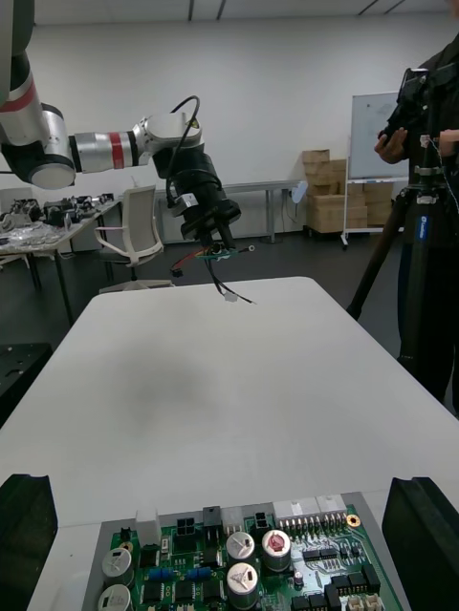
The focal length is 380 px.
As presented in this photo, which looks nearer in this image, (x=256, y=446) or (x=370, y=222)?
(x=256, y=446)

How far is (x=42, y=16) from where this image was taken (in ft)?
13.268

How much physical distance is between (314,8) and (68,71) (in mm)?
2906

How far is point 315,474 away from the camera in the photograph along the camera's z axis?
18.71 inches

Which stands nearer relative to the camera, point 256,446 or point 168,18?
point 256,446

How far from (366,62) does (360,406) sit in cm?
520.8

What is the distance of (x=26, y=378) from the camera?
187.3cm

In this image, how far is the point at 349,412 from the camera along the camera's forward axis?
1.921 ft

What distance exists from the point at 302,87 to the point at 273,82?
0.367m

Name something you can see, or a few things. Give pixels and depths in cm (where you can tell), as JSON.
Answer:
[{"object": "board", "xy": [240, 564], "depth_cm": 21.7}, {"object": "harness", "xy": [216, 256]}]

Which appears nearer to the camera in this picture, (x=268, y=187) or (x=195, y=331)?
(x=195, y=331)

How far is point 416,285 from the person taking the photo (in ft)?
3.182

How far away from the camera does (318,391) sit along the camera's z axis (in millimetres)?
644

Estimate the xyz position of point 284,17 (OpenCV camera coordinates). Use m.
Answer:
(0.701, -3.370, 4.324)

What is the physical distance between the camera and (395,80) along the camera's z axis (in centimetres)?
457.0

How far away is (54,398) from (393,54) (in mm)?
5518

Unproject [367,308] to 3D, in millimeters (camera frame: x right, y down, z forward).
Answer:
(1105, 18, 2891)

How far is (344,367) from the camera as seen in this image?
71.5 centimetres
